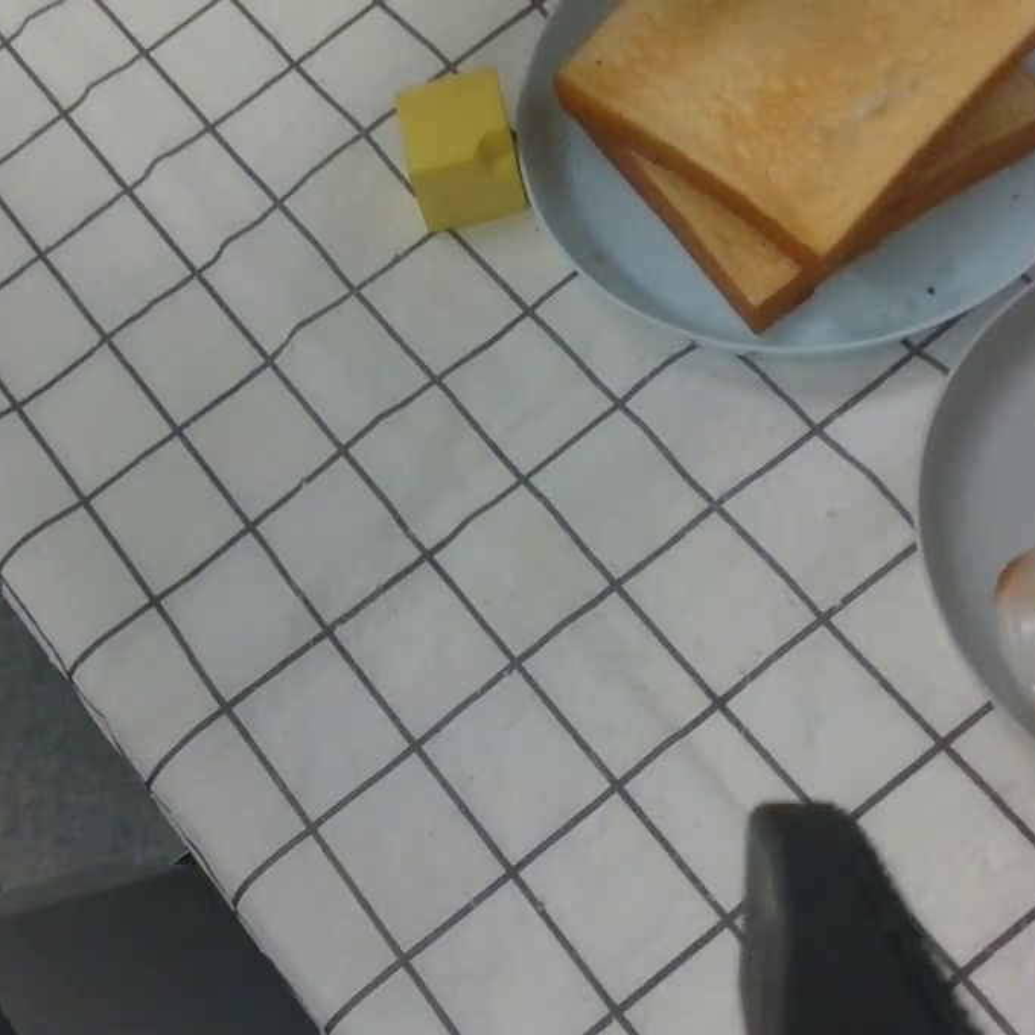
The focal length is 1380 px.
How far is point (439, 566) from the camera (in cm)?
44.3
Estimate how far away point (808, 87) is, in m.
0.423
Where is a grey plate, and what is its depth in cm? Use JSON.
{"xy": [1005, 504], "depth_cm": 40.9}
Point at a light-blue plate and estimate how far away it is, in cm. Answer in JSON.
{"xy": [979, 241], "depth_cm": 44.0}
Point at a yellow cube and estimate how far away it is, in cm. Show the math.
Position in the image: (457, 139)
Endpoints: (442, 77), (477, 221)
Span in pixels = √((477 − 442)² + (221 − 77)²) = 148 px
Physical span ≈ 4.8 cm
Distance = focal length × physical span / span in pixels = 1380 × 4.8 / 148 = 44.8 cm
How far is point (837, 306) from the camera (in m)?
0.443
